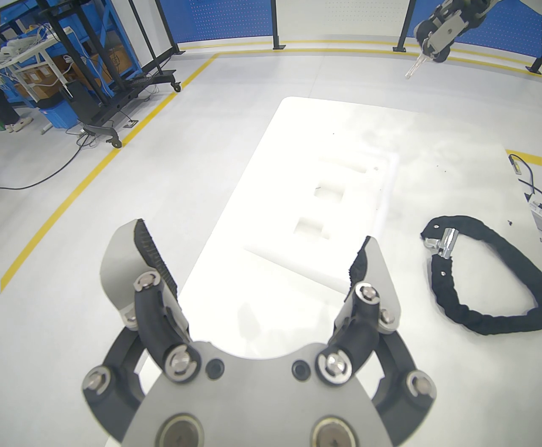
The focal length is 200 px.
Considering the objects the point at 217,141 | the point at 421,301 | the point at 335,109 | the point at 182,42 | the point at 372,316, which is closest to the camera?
the point at 372,316

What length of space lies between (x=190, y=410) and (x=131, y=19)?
363.4 centimetres

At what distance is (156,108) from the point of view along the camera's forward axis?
6.569 ft

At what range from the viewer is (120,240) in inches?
3.71

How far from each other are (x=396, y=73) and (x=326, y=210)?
96.06 inches

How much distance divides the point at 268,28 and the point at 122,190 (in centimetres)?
265.3

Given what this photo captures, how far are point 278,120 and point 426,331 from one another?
55.5 centimetres

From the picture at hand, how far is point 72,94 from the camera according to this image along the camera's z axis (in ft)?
4.78

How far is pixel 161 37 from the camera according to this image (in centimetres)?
263.6

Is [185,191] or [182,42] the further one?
[182,42]

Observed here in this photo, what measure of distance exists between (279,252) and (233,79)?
2.48 metres

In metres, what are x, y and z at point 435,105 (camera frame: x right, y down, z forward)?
(1.433, -0.992, 1.534)

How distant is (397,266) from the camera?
1.039 ft

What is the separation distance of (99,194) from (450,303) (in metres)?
1.81

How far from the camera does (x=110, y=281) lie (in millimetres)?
77

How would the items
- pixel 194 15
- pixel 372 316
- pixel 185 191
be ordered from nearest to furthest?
pixel 372 316 < pixel 185 191 < pixel 194 15

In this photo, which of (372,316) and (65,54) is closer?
(372,316)

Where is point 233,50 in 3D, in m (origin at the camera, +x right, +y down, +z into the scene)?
(-0.348, -2.430, 2.666)

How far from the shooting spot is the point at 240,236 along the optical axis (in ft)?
1.18

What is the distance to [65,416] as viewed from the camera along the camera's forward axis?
691mm

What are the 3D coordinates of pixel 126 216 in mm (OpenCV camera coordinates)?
(-820, -71, 1231)

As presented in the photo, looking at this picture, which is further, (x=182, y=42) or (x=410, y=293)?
(x=182, y=42)

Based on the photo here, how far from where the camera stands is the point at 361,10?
1998 millimetres
